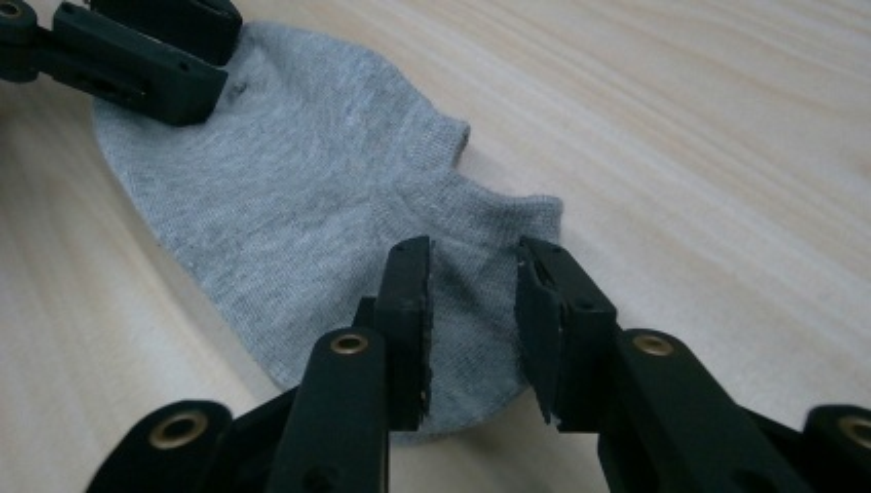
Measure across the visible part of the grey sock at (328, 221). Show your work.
True size ≈ 7.9 cm
Endpoints: (236, 333), (427, 101)
Size in pixels = √((427 - 236)² + (333 - 101)²) = 301 px
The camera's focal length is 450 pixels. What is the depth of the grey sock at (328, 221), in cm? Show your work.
Depth = focal length × true size / size in pixels = 450 × 7.9 / 301 = 11.8 cm
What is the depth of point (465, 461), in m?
0.103
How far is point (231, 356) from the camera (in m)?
0.118
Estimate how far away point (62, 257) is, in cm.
13.8
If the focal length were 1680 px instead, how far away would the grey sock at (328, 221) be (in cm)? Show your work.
Depth = focal length × true size / size in pixels = 1680 × 7.9 / 301 = 44.1 cm
